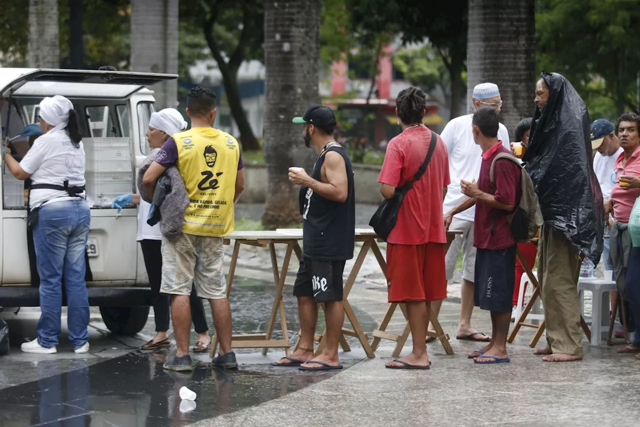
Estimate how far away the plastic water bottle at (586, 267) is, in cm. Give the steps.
Edges: (586, 257), (586, 278)
Real size ≈ 16.7 cm
Size in the image = 278 - 257 = 21 px
Focal length ≈ 2120 px
Depth = focal length * real size / size in the image = 2120 * 16.7 / 21 = 1685.9 cm
